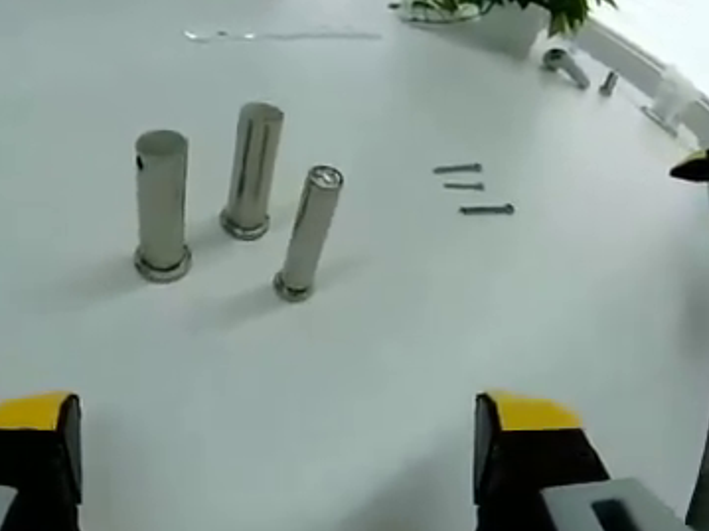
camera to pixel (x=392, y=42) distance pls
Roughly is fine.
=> Maybe 21 in.
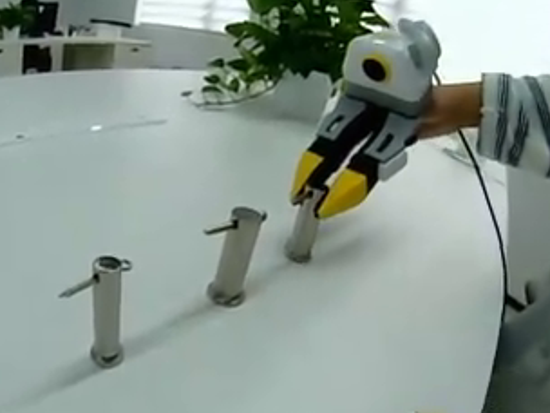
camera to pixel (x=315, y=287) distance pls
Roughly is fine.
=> Maybe 12 in.
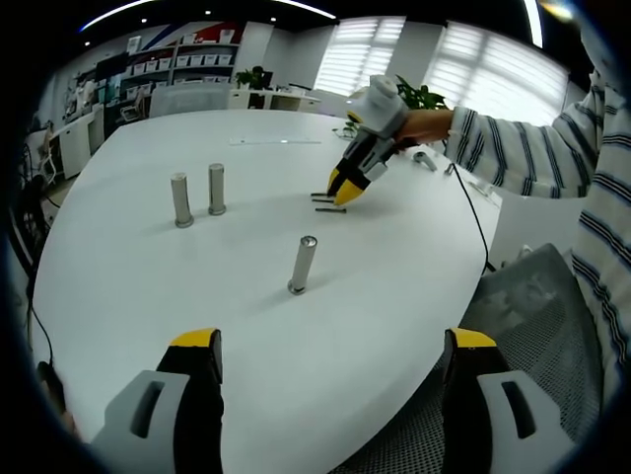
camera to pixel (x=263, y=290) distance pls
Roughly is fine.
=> Maybe 7 in.
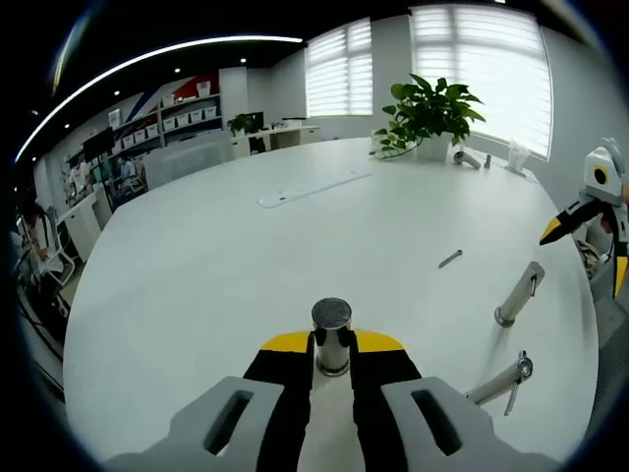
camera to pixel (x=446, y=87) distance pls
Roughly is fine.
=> Maybe 22 in.
